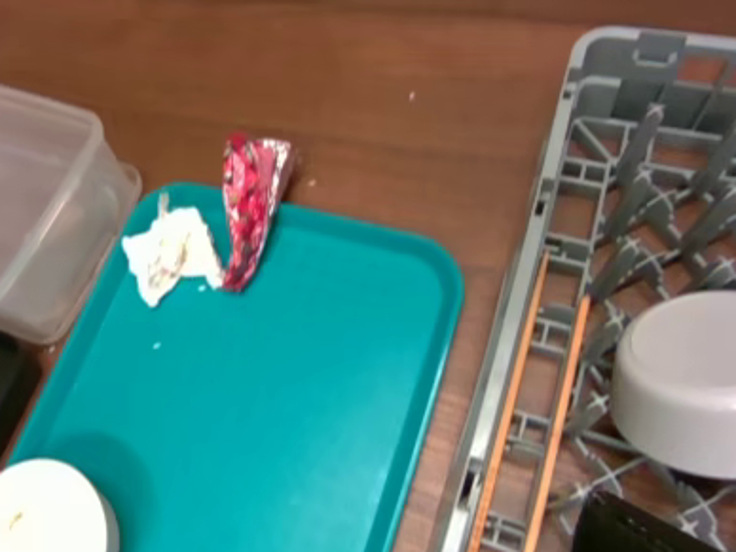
Could you tell me how far apart the spot at pixel x=657, y=69 and the spot at pixel x=721, y=505 really are?
[A] 8 centimetres [B] 30 centimetres [C] 13 centimetres [D] 20 centimetres
-> B
How far away from the viewer does the spot at pixel x=721, y=505 sit?
[A] 70 centimetres [B] 41 centimetres
-> B
What's the camera depth reading for the spot at pixel x=4, y=384?
[A] 6 centimetres [B] 13 centimetres [C] 25 centimetres [D] 49 centimetres
-> D
